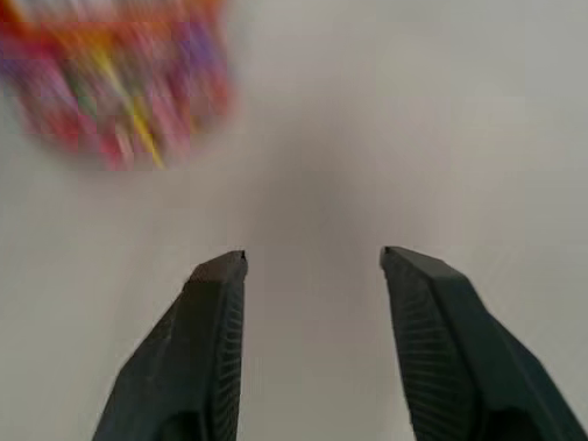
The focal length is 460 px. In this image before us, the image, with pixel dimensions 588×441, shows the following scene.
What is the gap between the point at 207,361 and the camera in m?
0.062

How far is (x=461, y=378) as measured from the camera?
0.061 metres

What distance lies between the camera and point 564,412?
0.190 feet

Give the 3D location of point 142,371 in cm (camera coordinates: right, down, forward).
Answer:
(-2.1, 2.1, 6.3)

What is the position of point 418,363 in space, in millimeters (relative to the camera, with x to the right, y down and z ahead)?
(21, 24, 75)

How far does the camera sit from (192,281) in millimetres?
76

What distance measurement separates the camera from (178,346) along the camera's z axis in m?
0.065

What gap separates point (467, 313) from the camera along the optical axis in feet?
0.222

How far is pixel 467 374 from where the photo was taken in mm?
60

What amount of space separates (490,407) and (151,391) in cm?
4.3

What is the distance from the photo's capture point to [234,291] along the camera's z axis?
80 mm

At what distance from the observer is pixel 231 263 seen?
84mm

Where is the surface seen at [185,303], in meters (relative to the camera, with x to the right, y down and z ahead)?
(-0.017, 0.013, 0.071)
